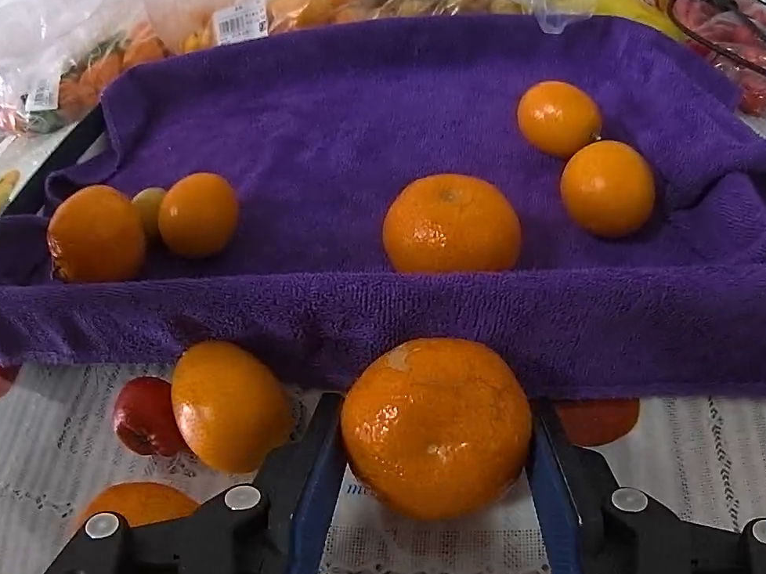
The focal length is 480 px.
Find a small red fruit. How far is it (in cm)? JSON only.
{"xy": [146, 424], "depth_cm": 11.6}
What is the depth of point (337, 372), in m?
0.134
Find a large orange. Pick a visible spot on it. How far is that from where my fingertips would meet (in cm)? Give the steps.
Where the fingertips would meet: pixel (440, 417), depth ≈ 12.9 cm
Large orange: pixel (437, 417), depth ≈ 9.4 cm
Forward = object depth - fingertip depth = 9.4 - 12.9 = -3.5 cm
Right of the fingertips ≈ -0.1 cm
Down from the fingertips ≈ -1.0 cm
Total distance = √(forward² + right² + down²) = √((-3.5)² + (-0.1)² + (-1.0)²) = 3.6 cm
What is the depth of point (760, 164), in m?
0.134
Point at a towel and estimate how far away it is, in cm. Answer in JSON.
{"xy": [324, 120], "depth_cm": 23.6}
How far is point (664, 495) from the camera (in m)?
0.110
